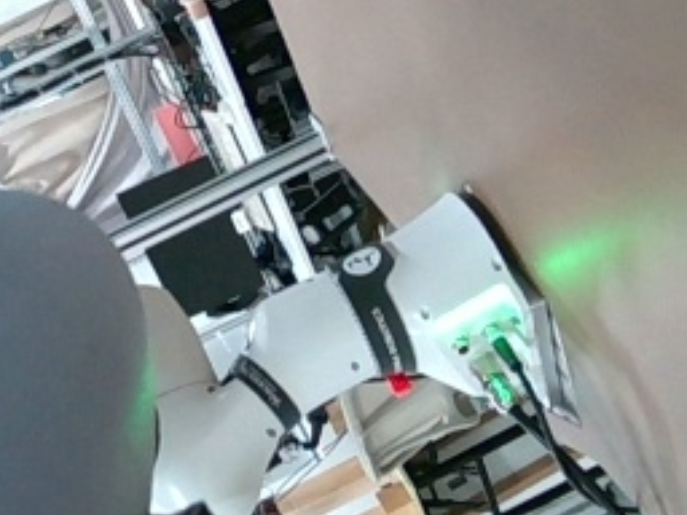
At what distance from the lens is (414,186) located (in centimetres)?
121.2

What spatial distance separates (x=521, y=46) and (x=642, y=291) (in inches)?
7.16

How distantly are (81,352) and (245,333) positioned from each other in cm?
80.6

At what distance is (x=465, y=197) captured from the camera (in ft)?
3.326

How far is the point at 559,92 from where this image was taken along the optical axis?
2.284ft

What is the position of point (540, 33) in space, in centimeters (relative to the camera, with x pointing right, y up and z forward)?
(12.3, 14.3, 67.7)

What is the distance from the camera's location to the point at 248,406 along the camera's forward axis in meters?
0.884

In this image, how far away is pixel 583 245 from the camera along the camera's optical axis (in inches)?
31.39

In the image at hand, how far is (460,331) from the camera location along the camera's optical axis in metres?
0.963

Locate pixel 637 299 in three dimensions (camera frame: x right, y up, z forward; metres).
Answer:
(0.196, -0.027, 0.745)

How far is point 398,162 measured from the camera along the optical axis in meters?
1.241

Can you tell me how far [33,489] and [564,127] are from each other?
0.634 meters

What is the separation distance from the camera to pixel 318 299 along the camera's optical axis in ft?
3.192

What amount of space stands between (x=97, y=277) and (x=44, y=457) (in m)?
0.053

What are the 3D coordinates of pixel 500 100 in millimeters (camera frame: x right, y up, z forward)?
(117, 120, 811)

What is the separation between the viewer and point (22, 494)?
0.119 metres
